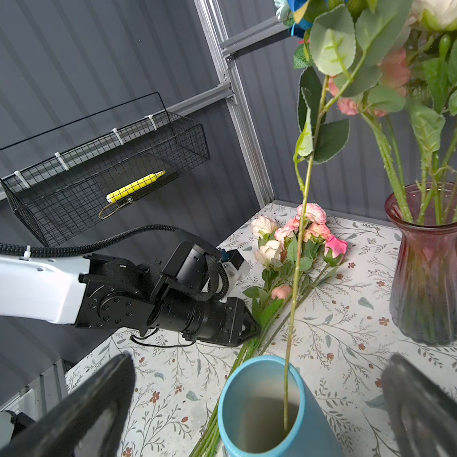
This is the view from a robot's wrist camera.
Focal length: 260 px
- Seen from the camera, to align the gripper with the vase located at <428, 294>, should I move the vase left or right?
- Left.
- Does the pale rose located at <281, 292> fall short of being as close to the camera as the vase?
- Yes.
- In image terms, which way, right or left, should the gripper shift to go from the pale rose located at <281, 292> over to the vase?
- Right.
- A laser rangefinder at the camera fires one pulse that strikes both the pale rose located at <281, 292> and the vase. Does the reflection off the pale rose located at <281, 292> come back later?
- Yes.
